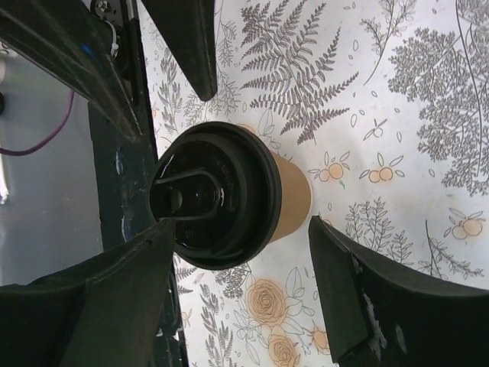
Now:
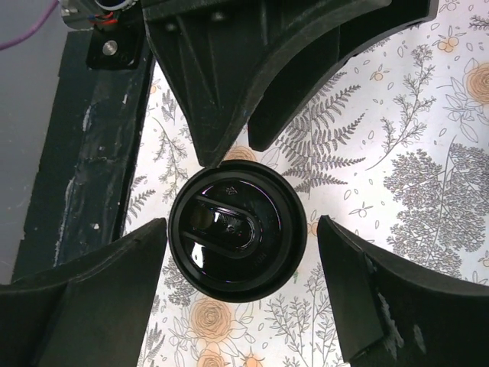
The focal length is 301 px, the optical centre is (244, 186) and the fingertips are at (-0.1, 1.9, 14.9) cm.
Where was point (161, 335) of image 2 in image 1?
[229, 331]
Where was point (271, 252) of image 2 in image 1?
[236, 195]
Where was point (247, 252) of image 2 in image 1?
[214, 208]
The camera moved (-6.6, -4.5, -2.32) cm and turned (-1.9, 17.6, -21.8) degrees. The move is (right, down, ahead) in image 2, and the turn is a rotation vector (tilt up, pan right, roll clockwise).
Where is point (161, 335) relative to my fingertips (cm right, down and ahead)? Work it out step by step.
Match in image 1: (229, 331)
Lens distortion: small
Without the rotation = (229, 331) rotated by (1.9, -17.6, 21.8) degrees = (78, 297)
Shift in x = 78 - 161 = -83 px
Pixels from centre = 78 - 244 = -166 px
Depth = (focal length * move right - pixels from centre * move ahead) / shift = (301 * (-6.6) - (-166) * (-2.32)) / (-83) = (-1986.6 - 385.12) / (-83) = -2371.72 / (-83) = 28.6 cm
Right of the camera = (x - centre x) * depth / focal length = (161 - 244) * 28.6 / 301 = -7.9 cm
Down from the camera = (y - centre y) * depth / focal length = (335 - 186) * 28.6 / 301 = 14.2 cm
From the fingertips = (right, down, depth) - fingertips = (-7.9, 14.2, 28.6) - (-0.1, 1.9, 14.9) = (-7.8, 12.3, 13.7) cm
Between the fingers? no
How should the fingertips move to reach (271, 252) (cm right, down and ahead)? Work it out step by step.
Match in image 1: (236, 195)
Lens distortion: small
Without the rotation = (236, 195) rotated by (1.9, -17.6, 21.8) degrees = (141, 163)
Shift in x = 141 - 271 = -130 px
Pixels from centre = 141 - 244 = -103 px
Depth = (focal length * move right - pixels from centre * move ahead) / shift = (301 * (-6.6) - (-103) * (-2.32)) / (-130) = (-1986.6 - 238.96) / (-130) = -2225.56 / (-130) = 17.1 cm
Right of the camera = (x - centre x) * depth / focal length = (271 - 244) * 17.1 / 301 = 1.5 cm
Down from the camera = (y - centre y) * depth / focal length = (252 - 186) * 17.1 / 301 = 3.7 cm
From the fingertips = (right, down, depth) - fingertips = (1.5, 3.7, 17.1) - (-0.1, 1.9, 14.9) = (1.6, 1.8, 2.2) cm
Between the fingers? no
